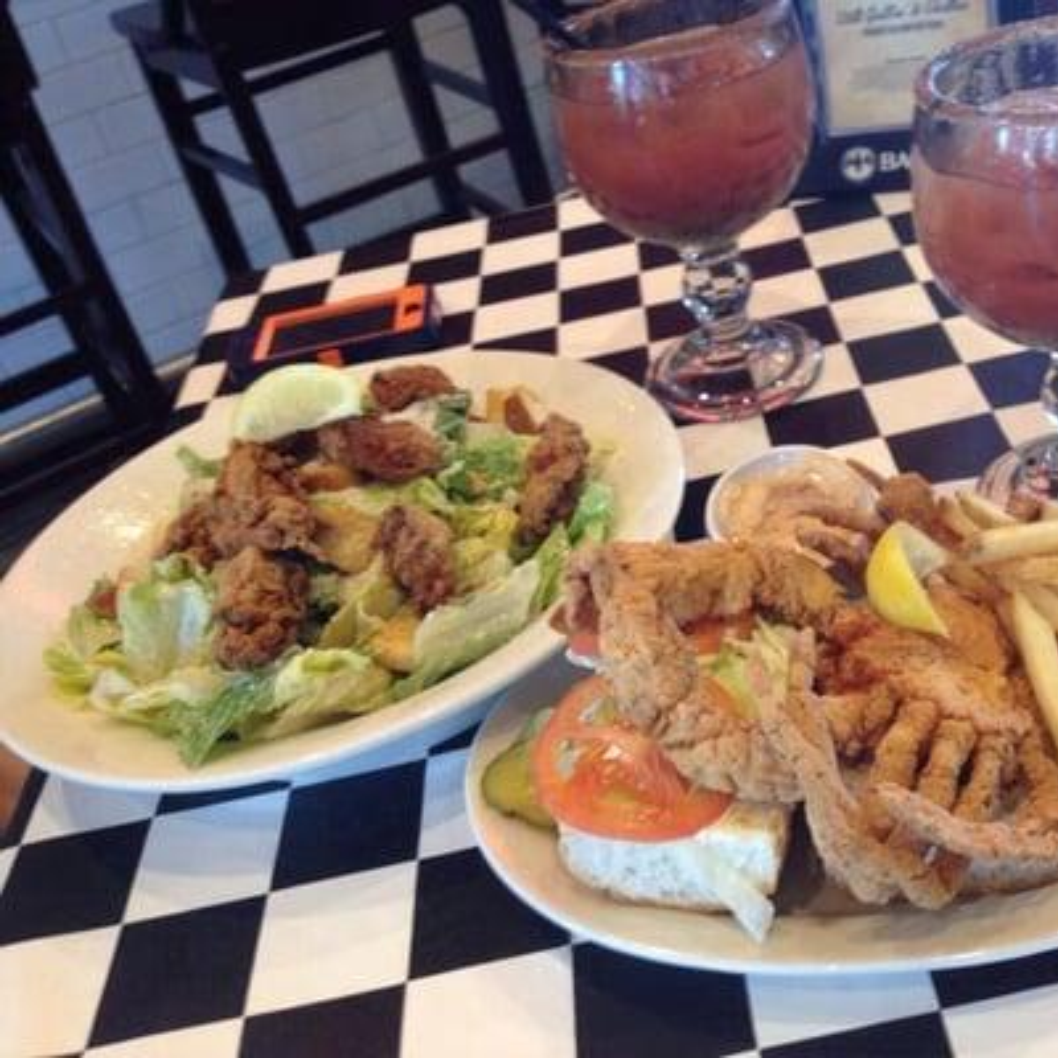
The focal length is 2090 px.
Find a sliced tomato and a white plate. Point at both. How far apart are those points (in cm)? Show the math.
Sliced tomato: at (614, 776), depth ≈ 67.2 cm
White plate: at (895, 932), depth ≈ 64.3 cm
Offset across the image ≈ 9.8 cm
Depth offset = 67.2 − 64.3 = 2.9 cm
Total distance = √(offset across the image² + depth offset²) = √(9.8² + 2.9²) = 10.2 cm
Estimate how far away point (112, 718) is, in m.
0.80
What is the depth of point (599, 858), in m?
0.67
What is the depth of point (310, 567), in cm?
84.1
